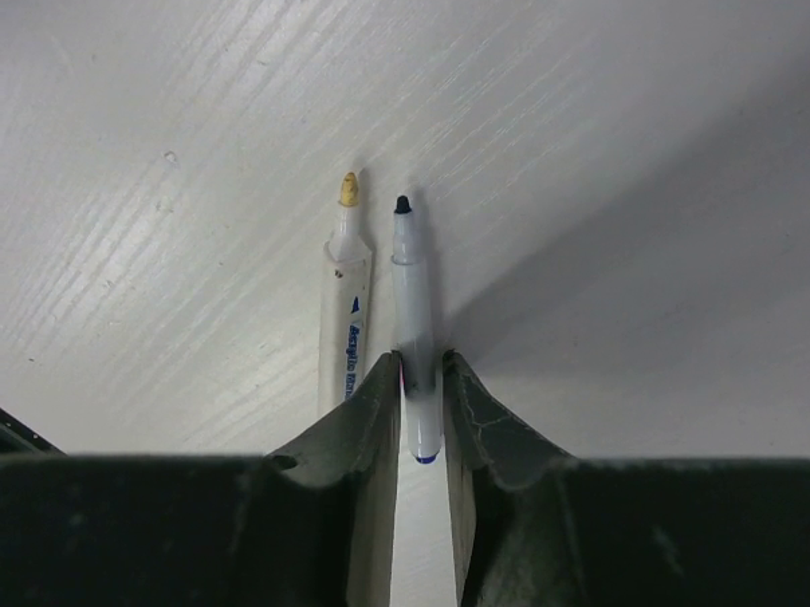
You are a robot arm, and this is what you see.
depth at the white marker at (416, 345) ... 5.6 inches
